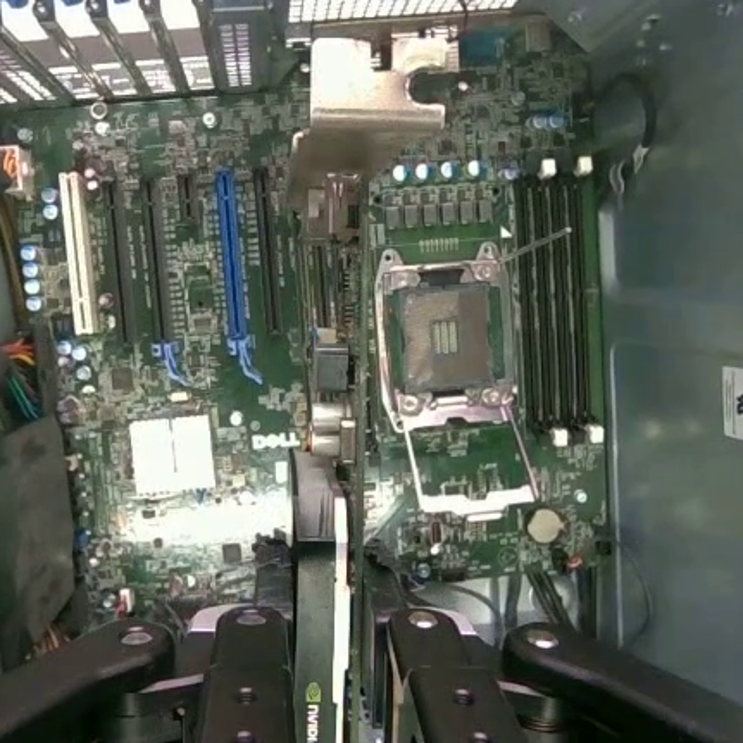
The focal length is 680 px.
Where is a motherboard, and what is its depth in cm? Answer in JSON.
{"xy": [174, 454], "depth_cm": 37.6}
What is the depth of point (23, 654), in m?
0.293
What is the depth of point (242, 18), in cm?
26.9
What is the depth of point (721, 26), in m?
0.260
